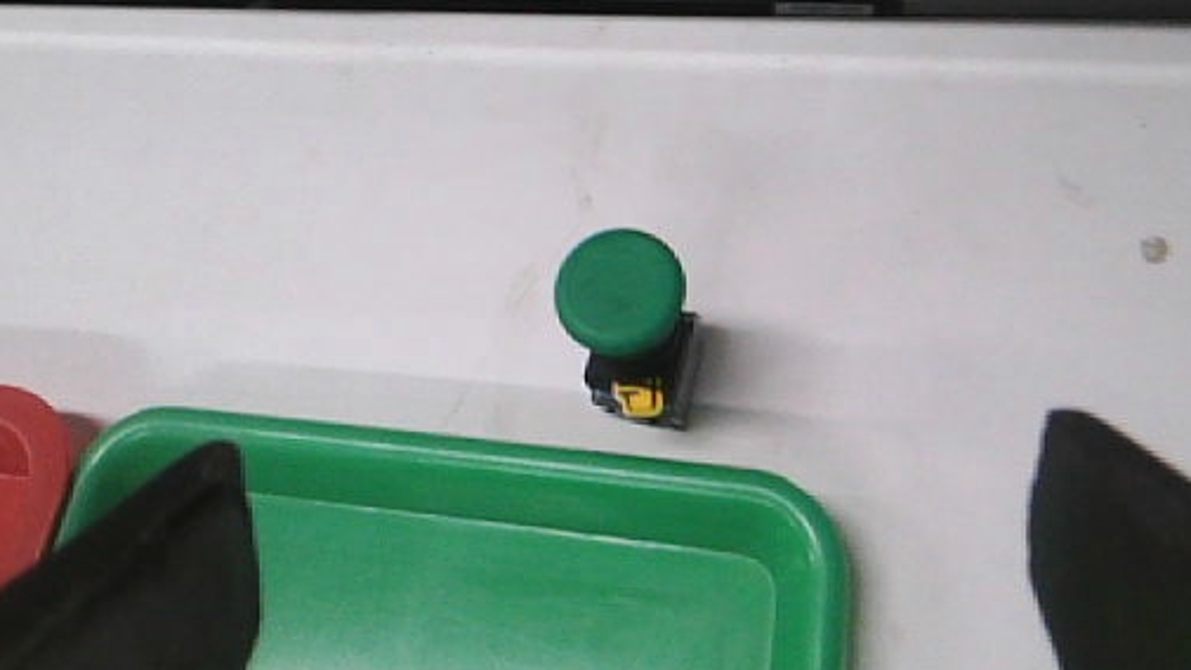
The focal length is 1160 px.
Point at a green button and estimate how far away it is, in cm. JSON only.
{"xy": [619, 293], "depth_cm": 32.9}
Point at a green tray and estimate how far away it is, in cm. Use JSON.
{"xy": [498, 614], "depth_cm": 36.5}
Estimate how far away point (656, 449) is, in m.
0.383
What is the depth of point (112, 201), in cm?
46.8
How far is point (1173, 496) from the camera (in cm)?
9.4
